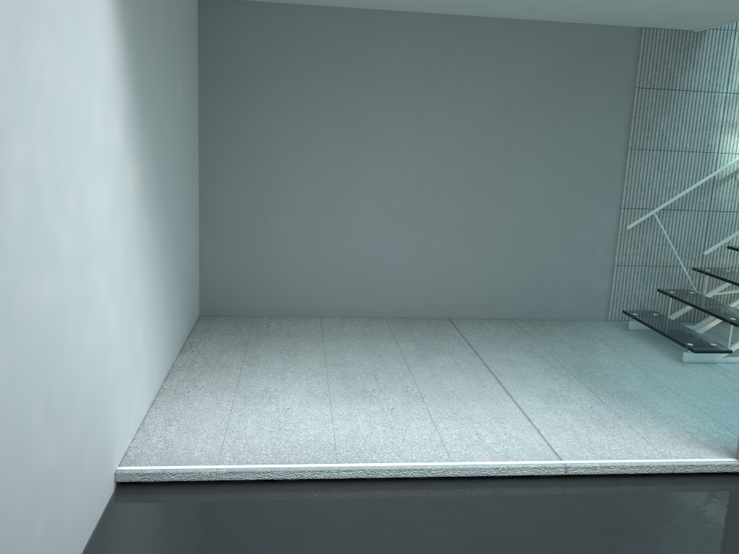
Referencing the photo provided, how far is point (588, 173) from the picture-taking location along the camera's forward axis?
4.36 m

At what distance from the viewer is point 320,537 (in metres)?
2.08

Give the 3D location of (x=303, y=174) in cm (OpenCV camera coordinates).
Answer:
(-43, -52, 415)

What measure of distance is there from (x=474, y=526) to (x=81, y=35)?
1.99 m

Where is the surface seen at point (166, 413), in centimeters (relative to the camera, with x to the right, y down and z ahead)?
(-88, 69, 278)

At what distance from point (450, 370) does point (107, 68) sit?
88.4 inches

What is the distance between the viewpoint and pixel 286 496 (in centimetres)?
230

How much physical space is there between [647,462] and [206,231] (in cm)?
287

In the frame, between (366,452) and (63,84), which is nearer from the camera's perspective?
(63,84)

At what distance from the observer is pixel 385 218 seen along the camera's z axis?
4.26 metres

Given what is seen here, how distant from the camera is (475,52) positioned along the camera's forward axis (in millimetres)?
4119

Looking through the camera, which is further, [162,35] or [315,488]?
[162,35]

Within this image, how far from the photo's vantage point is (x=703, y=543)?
7.02 ft

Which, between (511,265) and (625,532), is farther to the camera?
(511,265)

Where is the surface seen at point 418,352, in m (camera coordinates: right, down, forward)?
(0.28, 0.57, 3.72)

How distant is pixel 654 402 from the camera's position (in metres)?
3.14

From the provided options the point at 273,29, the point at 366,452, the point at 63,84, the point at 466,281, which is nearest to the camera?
the point at 63,84

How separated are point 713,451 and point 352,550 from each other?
64.1 inches

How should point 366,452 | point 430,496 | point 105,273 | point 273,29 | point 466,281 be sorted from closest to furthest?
point 105,273
point 430,496
point 366,452
point 273,29
point 466,281

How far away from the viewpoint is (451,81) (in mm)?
4137

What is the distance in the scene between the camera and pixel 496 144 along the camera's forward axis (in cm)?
425

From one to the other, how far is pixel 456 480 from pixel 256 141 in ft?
8.20

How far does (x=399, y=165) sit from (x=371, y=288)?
851mm
